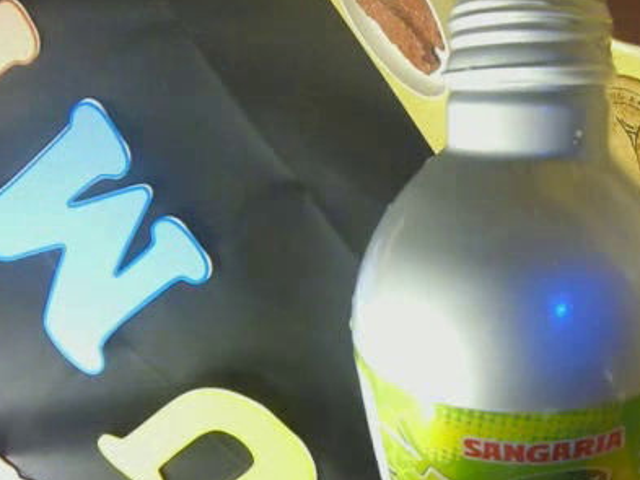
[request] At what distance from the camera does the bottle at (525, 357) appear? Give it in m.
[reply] about 0.068 m
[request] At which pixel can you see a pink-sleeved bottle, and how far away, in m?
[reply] I'd need a view that shows the pink-sleeved bottle, and this one doesn't.
